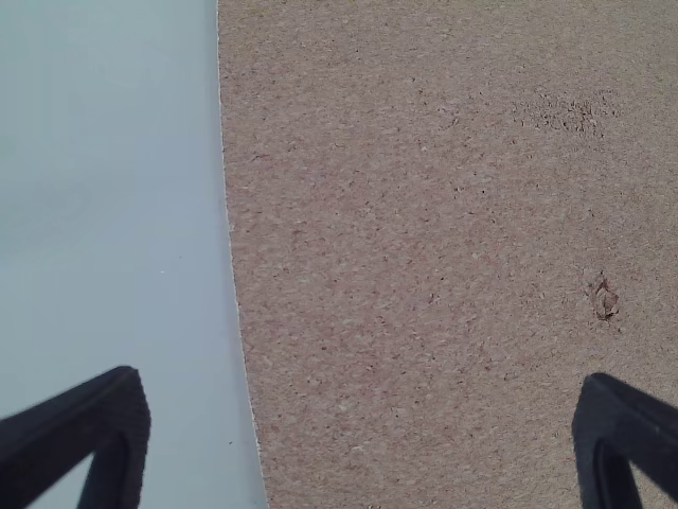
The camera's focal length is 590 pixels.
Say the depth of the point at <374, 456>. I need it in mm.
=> 167 millimeters from the camera.
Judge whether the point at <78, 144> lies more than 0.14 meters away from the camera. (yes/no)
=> yes
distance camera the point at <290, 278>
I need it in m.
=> 0.176 meters, roughly.
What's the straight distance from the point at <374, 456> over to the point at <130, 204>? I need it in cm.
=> Somewhere around 11.1 centimeters.
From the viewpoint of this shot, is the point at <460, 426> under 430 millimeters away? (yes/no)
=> yes
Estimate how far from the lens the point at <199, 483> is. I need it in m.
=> Roughly 0.161 meters.
